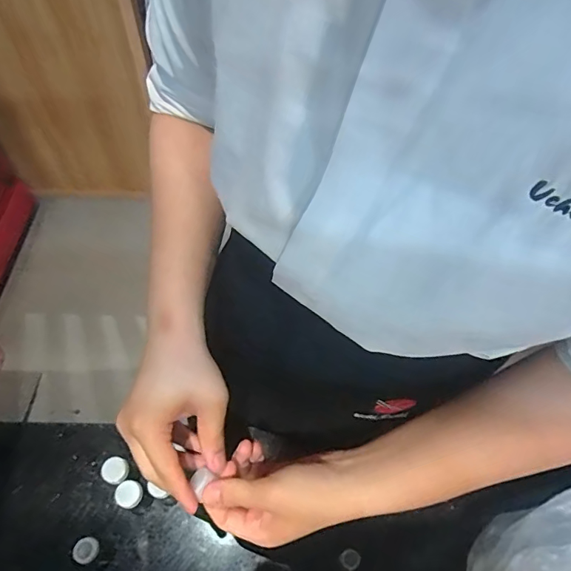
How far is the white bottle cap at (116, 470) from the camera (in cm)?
48.4
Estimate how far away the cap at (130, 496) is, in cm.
47.4
